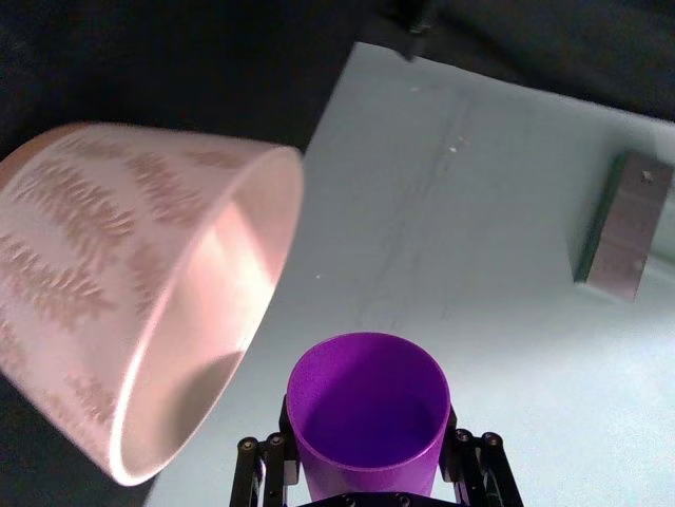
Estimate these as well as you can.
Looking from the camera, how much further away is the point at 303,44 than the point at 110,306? By about 22.8 centimeters.
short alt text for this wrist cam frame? Gripper holding purple cup near tilted pink pot
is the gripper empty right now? No, it's holding something
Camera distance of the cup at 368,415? About 16.6 centimeters from the camera.
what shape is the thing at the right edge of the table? Rectangular block
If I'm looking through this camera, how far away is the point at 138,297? Its depth is about 10.6 centimeters.
